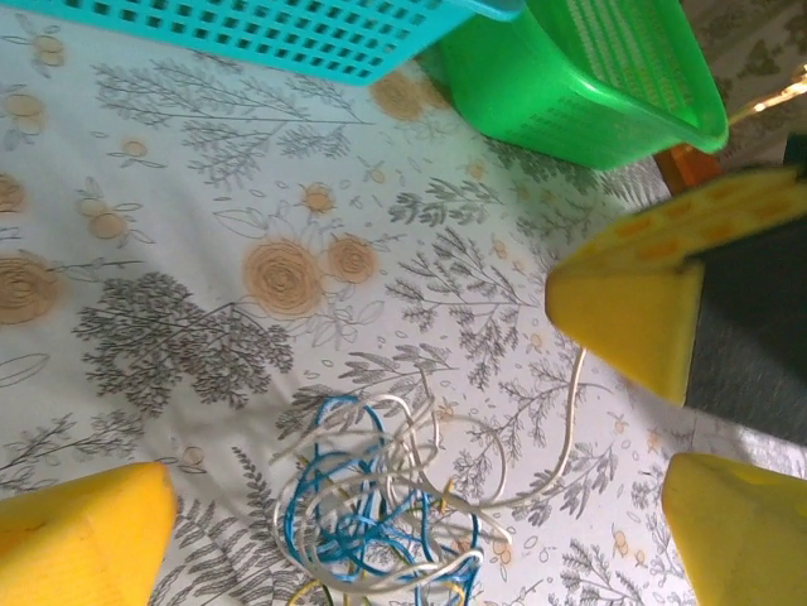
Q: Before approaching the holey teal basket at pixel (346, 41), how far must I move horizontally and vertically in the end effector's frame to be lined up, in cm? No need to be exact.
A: 4 centimeters to the left / 8 centimeters up
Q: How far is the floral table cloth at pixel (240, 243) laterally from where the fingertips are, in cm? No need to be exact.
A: 8 centimeters to the left
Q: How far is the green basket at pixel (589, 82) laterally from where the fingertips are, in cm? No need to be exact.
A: 10 centimeters to the right
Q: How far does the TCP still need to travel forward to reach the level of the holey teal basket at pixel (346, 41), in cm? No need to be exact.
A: roughly 23 centimeters
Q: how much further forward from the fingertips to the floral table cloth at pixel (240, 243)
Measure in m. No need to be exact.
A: roughly 0.15 meters
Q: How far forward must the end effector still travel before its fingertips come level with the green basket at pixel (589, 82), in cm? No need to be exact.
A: roughly 25 centimeters
